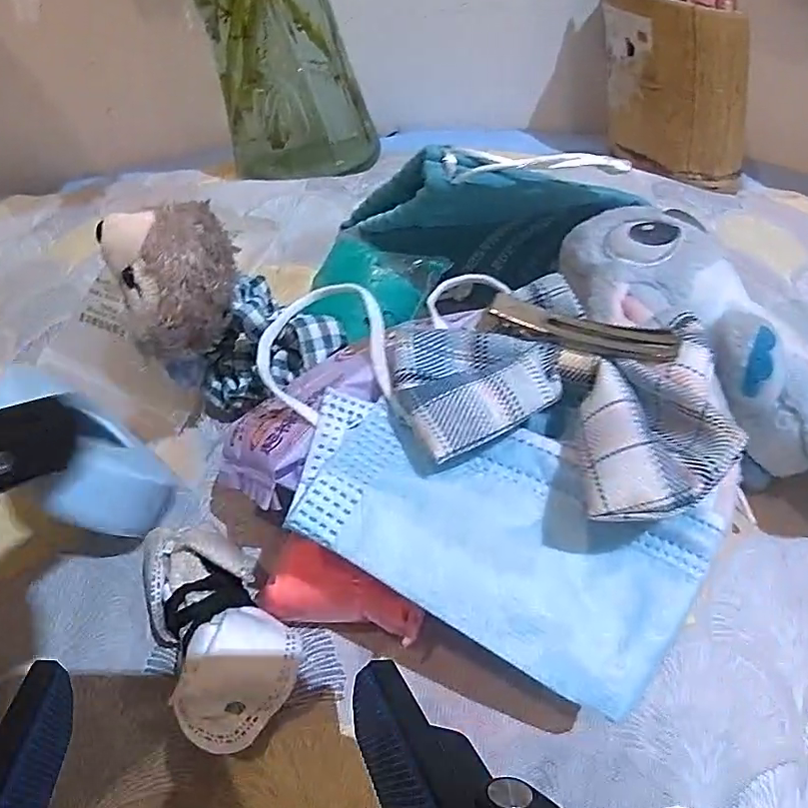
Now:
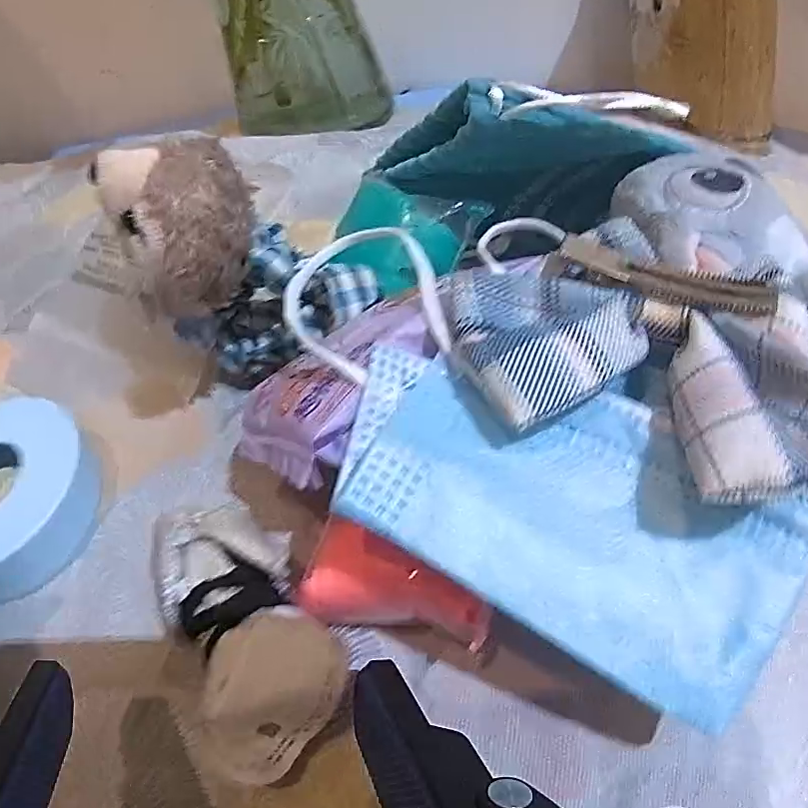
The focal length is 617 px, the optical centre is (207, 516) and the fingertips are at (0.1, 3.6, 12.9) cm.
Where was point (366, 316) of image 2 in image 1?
[329, 361]
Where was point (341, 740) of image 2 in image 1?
[300, 721]
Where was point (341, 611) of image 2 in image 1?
[299, 613]
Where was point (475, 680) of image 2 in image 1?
[415, 674]
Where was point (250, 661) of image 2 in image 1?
[220, 651]
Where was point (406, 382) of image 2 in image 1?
[352, 422]
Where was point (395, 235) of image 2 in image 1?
[356, 290]
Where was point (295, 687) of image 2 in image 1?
[257, 673]
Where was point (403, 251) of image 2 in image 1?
[362, 305]
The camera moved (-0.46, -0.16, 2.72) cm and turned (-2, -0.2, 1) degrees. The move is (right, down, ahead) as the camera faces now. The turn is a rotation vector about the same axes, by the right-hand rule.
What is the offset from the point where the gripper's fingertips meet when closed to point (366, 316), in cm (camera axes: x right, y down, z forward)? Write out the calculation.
In image 1: (329, 361)
Lens distortion: too large to triangulate
Depth by eye ≈ 13.5 cm
Right of the camera ≈ 3.7 cm
Down from the camera ≈ -4.7 cm
From the fingertips = (right, down, depth) − fingertips = (3.7, -4.7, 13.5) − (0.1, 3.6, 12.9) = (3.6, -8.3, 0.6) cm
Between the fingers? no
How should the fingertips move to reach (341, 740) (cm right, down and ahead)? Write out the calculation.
In image 1: (300, 721)
Lens distortion: noticeable, but triangulation still works here
Corrected for the turn = (300, 721) rotated by (2, 0.2, -1) degrees = (305, 696)
Disparity in y = 696 − 740 = -44 px
Pixels from centre = 696 − 516 = 180 px
Depth = (focal length × move down − pixels from centre × move ahead) ÷ disparity = (617 × (-0.16) − 180 × 2.72) ÷ (-44) = (-98.72 − 489.6) ÷ (-44) = -588.32 ÷ (-44) = 13.4 cm
Right of the camera ≈ 3.1 cm
Down from the camera ≈ 5.2 cm
From the fingertips = (right, down, depth) − fingertips = (3.1, 5.2, 13.4) − (0.1, 3.6, 12.9) = (3.0, 1.6, 0.5) cm
Between the fingers? maybe
